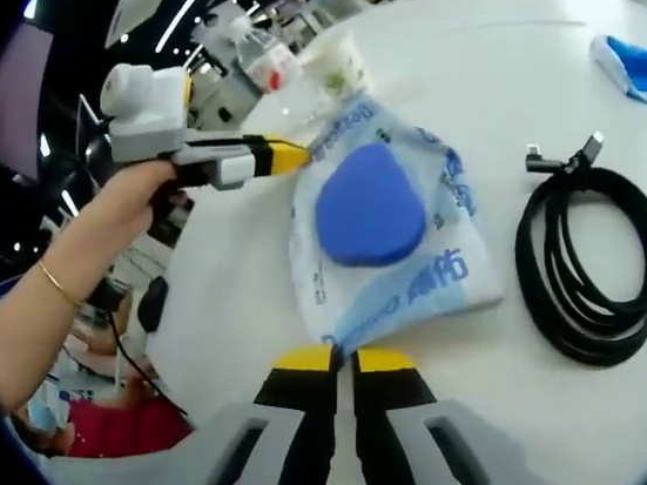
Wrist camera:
From the lens, pixel (241, 307) is about 21.4 centimeters away.
Going straight from pixel (241, 307) to pixel (276, 109) covers 38.2 centimeters.
Pixel (440, 344) has a depth from the camera of 10.8 centimeters.
The range from the camera to pixel (276, 109) is 42.9 centimeters.
Of pixel (411, 238) and pixel (476, 366), the one nearer the lens is pixel (476, 366).
Depth-wise, of pixel (267, 193) and pixel (521, 150), the nearer is pixel (521, 150).
